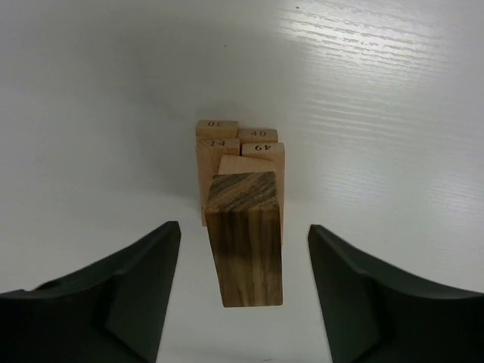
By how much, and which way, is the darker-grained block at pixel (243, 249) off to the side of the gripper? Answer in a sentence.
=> For the fingers to line up with the darker-grained block at pixel (243, 249), the hand should shift 1 millimeter to the right.
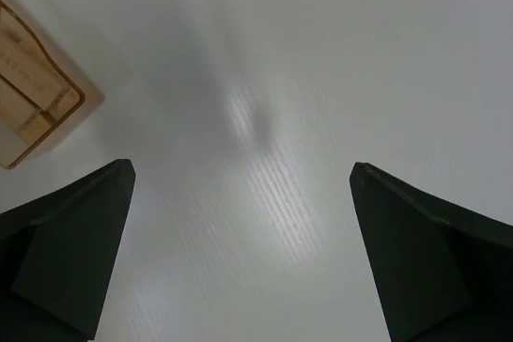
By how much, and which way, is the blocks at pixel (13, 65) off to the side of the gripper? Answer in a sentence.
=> For the fingers to line up with the blocks at pixel (13, 65), the hand should shift 184 millimeters to the left.
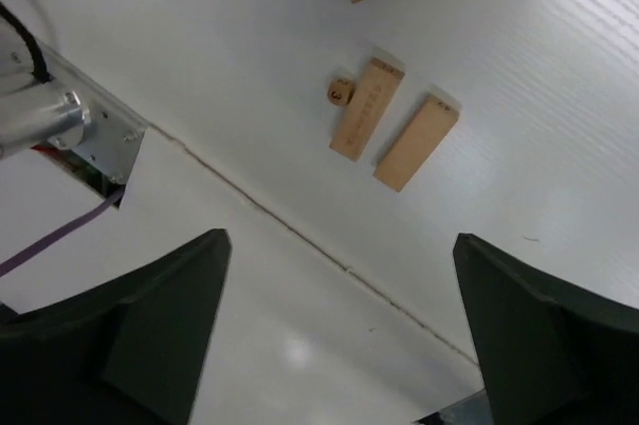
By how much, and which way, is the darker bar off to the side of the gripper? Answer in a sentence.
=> For the fingers to line up with the darker bar, the hand should shift 18 millimeters to the right.
